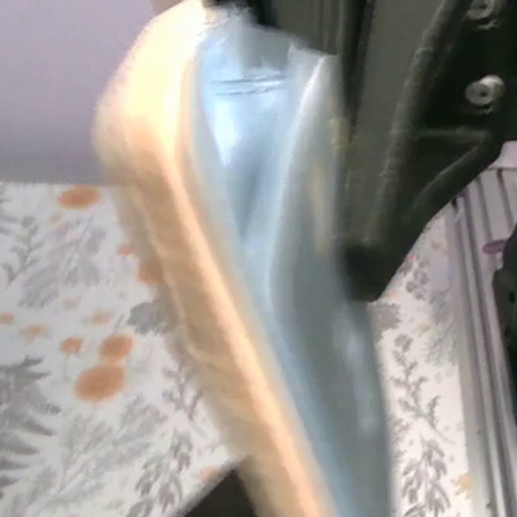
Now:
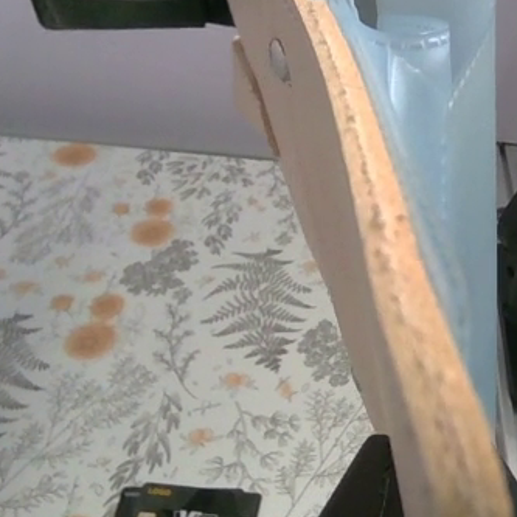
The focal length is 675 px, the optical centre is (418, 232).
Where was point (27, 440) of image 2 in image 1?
[40, 485]
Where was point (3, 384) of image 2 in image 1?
[16, 429]
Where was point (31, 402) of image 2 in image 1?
[44, 447]
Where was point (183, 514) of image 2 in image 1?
out of view
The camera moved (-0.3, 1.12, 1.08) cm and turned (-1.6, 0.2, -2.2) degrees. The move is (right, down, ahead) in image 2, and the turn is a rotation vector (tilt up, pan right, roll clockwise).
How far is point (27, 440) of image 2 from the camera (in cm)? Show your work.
Same point in image 1: (40, 485)
Lens distortion: too large to triangulate
Estimated depth ≈ 49.6 cm
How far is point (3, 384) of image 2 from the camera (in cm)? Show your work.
Same point in image 1: (16, 429)
Lens distortion: too large to triangulate
Estimated depth ≈ 52.8 cm
